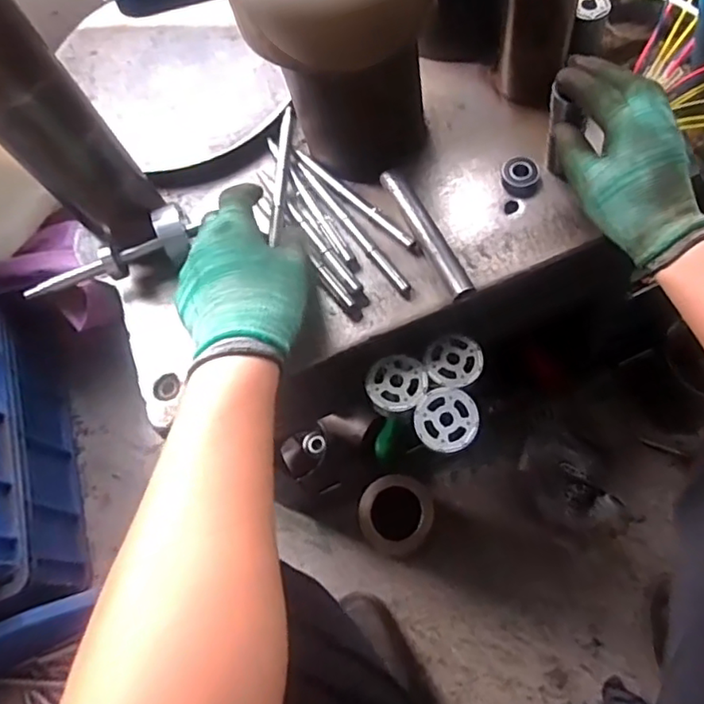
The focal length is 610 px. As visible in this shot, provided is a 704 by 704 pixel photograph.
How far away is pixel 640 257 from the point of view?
42.1 centimetres

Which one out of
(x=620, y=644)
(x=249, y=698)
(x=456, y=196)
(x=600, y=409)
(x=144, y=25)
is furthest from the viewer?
(x=600, y=409)

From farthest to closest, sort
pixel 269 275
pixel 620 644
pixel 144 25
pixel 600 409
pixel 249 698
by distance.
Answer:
pixel 600 409 > pixel 620 644 > pixel 144 25 > pixel 269 275 > pixel 249 698

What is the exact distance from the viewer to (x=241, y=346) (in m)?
0.412

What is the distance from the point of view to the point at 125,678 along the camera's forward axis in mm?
320

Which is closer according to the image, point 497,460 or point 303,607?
point 303,607

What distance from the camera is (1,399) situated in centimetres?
86.5

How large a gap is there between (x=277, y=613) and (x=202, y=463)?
0.096 metres

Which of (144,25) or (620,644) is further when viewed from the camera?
(620,644)

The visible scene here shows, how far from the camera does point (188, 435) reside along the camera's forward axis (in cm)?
39.1

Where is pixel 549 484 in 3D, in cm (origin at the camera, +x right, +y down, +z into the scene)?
(27.0, 17.6, 81.7)

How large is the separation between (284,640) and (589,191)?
355 mm

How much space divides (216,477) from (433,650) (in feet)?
1.822

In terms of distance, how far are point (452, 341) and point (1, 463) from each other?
0.598 metres

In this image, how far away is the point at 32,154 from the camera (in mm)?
436

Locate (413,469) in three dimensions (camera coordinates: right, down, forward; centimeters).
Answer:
(9.0, 16.0, 86.2)

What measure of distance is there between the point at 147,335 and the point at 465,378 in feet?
0.875

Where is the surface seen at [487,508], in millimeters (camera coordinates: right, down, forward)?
(193, 215, 856)

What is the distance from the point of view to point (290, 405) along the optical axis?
0.888 metres

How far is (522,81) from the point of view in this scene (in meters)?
0.539

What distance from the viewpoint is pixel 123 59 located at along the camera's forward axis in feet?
2.063

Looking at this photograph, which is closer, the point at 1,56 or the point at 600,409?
the point at 1,56

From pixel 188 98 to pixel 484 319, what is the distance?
48.5 centimetres
